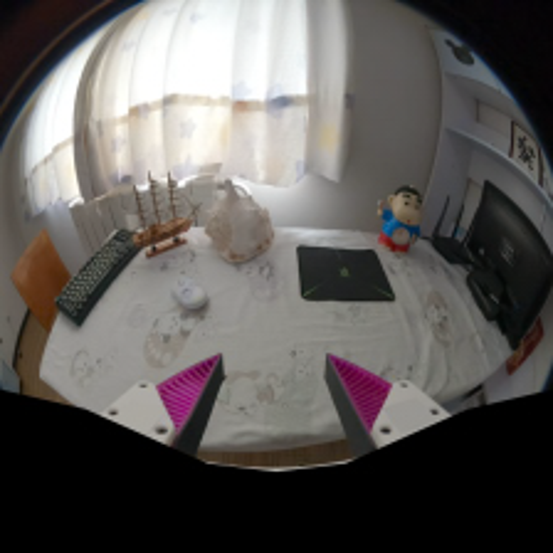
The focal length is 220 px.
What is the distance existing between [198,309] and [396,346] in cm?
42.8

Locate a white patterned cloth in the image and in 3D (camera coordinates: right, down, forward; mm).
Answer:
(272, 334), at (-8, 113, 405)

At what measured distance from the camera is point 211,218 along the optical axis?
1.785 ft

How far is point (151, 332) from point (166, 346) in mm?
52

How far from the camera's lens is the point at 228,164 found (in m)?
0.689

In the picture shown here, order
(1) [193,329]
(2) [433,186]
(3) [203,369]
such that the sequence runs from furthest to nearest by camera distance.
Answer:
(2) [433,186] > (1) [193,329] > (3) [203,369]

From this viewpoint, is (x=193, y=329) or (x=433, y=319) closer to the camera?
(x=193, y=329)

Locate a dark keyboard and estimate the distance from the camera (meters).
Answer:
(99,270), 0.430 meters

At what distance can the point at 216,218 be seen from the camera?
1.739 feet

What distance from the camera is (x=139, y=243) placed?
48.7 centimetres

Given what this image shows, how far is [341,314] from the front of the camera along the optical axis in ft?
1.481

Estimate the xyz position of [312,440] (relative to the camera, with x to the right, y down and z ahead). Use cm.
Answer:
(5.7, 26.6, 26.8)

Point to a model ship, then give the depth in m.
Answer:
(164,220), 0.542 m

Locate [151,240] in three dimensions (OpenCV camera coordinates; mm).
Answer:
(-339, -95, 511)

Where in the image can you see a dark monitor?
(509,262)

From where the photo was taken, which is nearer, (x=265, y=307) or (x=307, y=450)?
(x=265, y=307)

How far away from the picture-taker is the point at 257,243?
56.1 centimetres

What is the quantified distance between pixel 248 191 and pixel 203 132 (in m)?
0.311

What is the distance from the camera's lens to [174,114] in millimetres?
512

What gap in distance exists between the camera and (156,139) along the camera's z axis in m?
0.605

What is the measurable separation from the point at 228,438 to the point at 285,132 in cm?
77.0
